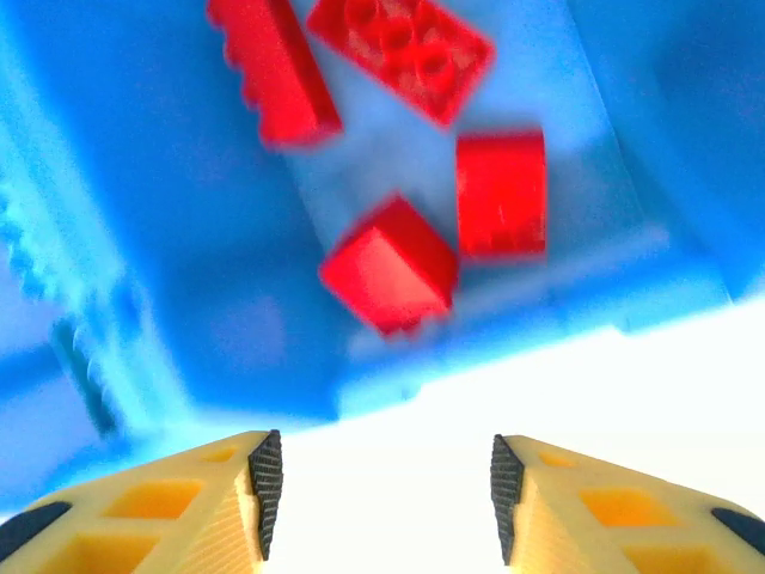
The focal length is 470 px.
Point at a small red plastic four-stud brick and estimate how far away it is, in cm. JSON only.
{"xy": [391, 269], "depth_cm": 16.7}
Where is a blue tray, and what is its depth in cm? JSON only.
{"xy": [179, 238], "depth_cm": 12.8}
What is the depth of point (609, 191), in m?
0.177
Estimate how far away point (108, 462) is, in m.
0.203
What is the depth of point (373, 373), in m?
0.162
